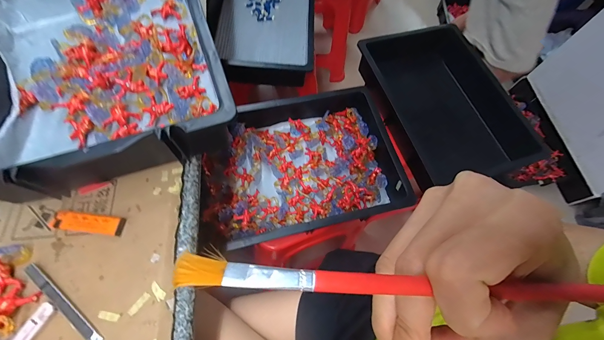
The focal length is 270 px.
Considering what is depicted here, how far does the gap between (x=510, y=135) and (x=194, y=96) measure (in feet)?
2.475

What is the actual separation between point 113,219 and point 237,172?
1.066 ft

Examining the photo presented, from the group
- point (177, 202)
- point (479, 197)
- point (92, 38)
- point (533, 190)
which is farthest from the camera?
point (533, 190)

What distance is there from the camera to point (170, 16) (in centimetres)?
48.7

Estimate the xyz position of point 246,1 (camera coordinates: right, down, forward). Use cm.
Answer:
(-18.5, -56.3, 91.6)

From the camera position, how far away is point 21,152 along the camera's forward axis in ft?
1.205

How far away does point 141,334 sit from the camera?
0.298 m

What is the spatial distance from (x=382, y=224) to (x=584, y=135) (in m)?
0.913

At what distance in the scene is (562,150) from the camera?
1.221 meters

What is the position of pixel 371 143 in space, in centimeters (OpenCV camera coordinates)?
(16.6, -6.3, 65.4)

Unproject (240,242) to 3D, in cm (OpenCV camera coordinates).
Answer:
(-11.5, 13.5, 51.0)

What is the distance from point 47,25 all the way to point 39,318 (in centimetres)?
45.1

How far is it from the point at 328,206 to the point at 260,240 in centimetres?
17.6

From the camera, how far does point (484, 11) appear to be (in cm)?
85.2

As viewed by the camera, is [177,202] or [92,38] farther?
[92,38]

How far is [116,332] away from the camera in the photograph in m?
0.297

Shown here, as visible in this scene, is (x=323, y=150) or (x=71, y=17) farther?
(x=323, y=150)

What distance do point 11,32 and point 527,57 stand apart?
1.123 meters

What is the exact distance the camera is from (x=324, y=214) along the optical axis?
0.588 meters

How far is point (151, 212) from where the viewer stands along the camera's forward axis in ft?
1.159

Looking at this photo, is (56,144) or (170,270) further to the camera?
(56,144)

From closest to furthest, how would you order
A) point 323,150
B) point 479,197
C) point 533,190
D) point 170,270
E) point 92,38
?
point 479,197
point 170,270
point 92,38
point 323,150
point 533,190

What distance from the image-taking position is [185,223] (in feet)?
1.178
